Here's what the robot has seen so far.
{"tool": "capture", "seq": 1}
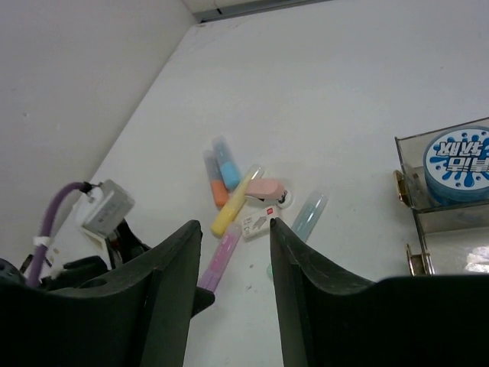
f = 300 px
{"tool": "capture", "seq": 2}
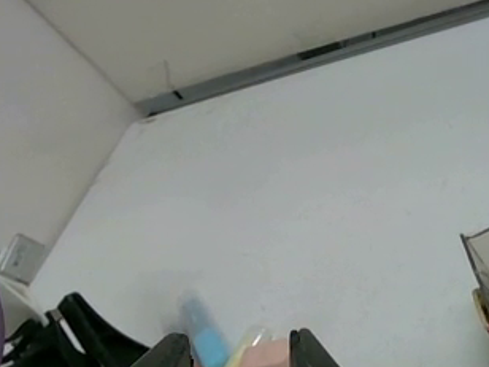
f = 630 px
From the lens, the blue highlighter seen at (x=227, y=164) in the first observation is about 47.8 centimetres away.
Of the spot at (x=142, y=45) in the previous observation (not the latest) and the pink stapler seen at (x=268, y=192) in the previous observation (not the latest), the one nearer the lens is the pink stapler seen at (x=268, y=192) in the previous observation (not the latest).
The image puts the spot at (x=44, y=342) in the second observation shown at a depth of 43.0 centimetres.
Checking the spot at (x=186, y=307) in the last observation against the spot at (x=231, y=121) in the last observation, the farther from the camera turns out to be the spot at (x=231, y=121) in the last observation.
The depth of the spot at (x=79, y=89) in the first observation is 68.6 centimetres.
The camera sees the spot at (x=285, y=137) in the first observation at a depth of 45.8 centimetres.
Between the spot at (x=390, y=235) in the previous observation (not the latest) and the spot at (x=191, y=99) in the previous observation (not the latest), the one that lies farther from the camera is the spot at (x=191, y=99) in the previous observation (not the latest).
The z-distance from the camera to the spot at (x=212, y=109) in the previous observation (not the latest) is 59.8 centimetres.
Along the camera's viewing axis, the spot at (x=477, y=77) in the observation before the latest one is 34.6 centimetres out.
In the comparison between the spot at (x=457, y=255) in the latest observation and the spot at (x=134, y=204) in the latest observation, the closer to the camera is the spot at (x=457, y=255) in the latest observation.
